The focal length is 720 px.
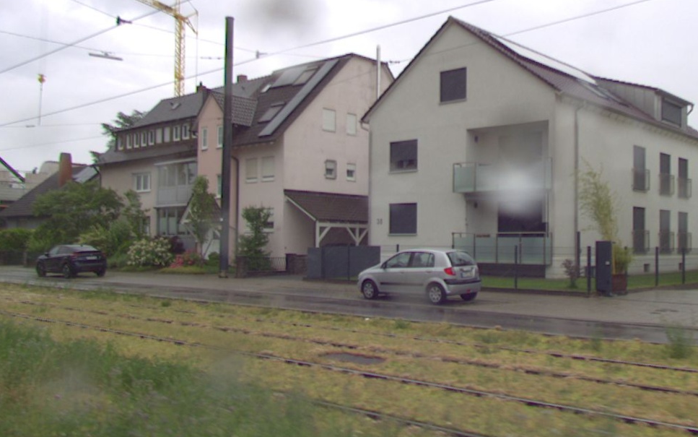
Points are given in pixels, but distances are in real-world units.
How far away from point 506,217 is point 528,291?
25.3 ft

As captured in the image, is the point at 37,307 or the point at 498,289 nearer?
the point at 37,307

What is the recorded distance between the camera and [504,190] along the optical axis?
92.4ft

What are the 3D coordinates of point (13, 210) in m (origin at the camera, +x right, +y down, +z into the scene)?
(-28.03, -0.64, 63.35)

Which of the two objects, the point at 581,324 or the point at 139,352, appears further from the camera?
the point at 581,324

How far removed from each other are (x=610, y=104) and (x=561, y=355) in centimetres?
2417

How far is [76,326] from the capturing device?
15.4 metres

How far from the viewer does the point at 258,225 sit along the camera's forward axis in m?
37.3

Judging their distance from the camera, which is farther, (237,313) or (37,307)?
(37,307)

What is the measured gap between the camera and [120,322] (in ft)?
52.4

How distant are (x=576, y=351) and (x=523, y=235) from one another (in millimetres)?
19372

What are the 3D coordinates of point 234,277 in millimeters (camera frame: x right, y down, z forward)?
(-5595, 2837, 36375)

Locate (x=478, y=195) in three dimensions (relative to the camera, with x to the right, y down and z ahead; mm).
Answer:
(5322, -923, 28999)

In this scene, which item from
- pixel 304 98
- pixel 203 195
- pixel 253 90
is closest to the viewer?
pixel 203 195

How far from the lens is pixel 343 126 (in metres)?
41.3

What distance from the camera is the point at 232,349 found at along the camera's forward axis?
11.5 m

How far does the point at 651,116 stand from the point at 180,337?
96.2 feet

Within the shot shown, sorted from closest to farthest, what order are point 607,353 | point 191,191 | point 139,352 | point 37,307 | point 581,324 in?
point 607,353 < point 139,352 < point 581,324 < point 37,307 < point 191,191

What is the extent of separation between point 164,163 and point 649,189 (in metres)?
28.9

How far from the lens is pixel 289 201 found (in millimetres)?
37819

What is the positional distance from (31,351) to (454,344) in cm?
625

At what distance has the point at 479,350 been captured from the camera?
434 inches

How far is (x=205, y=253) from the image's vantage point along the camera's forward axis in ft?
137
